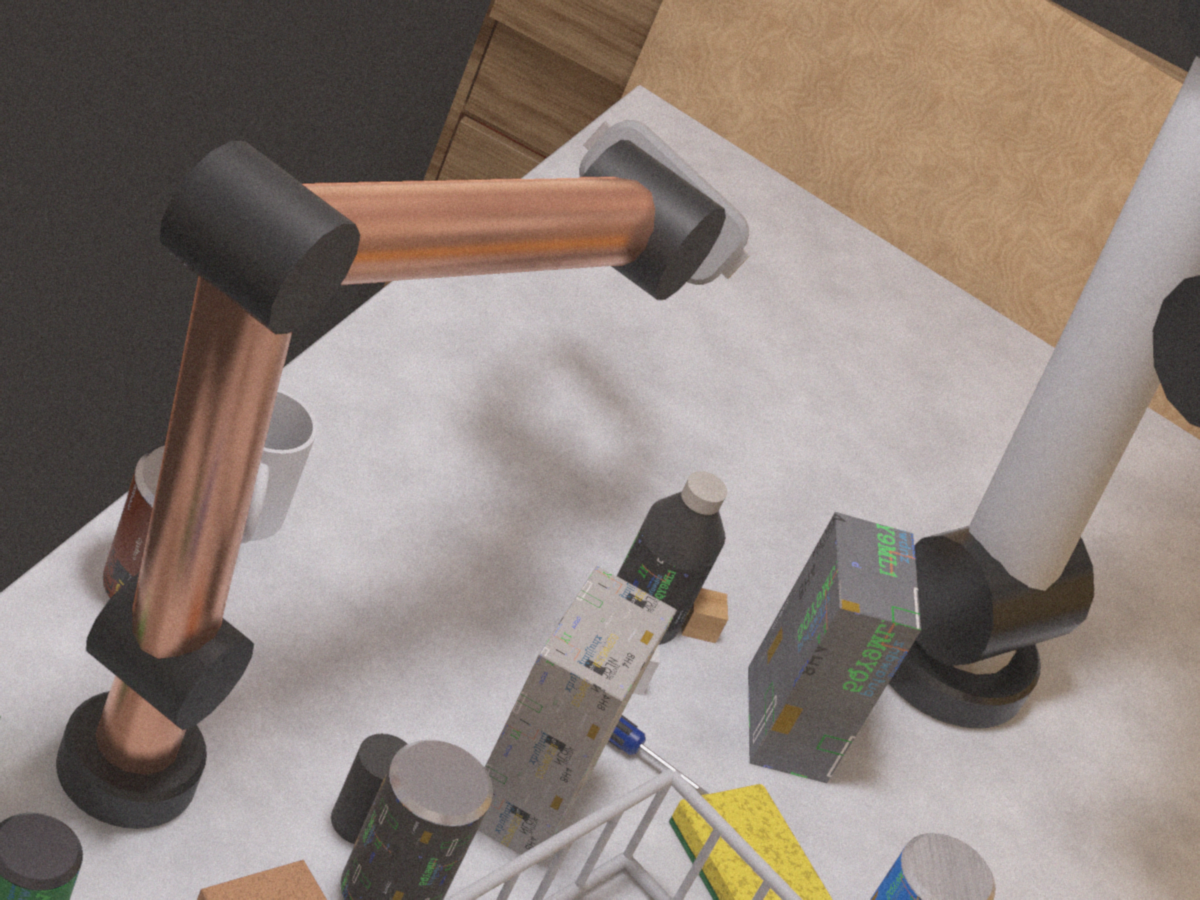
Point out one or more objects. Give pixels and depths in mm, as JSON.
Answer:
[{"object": "block", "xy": [706, 616], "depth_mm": 1990}, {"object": "box", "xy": [833, 647], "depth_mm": 1851}]

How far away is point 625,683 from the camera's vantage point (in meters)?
1.70

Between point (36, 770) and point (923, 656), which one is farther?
point (923, 656)

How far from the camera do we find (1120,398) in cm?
186.5

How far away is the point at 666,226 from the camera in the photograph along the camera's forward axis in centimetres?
163.2

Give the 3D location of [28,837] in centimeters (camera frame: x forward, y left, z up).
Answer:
(151.4, 31.8, -21.6)

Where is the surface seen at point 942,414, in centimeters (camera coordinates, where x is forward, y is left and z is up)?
(230.4, -29.0, 3.0)

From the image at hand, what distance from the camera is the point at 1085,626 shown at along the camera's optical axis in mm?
2167

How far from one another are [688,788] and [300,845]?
252mm

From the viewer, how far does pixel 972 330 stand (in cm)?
240.7

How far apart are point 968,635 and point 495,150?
3.136 ft

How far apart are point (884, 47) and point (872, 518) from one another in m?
0.45

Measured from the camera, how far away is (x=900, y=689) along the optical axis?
2.03 m

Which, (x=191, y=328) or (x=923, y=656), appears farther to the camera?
(x=923, y=656)

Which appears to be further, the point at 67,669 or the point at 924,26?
the point at 924,26

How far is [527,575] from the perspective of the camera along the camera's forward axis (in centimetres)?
199.5

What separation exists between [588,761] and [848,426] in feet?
1.97

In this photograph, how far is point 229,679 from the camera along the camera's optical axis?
166.6 centimetres
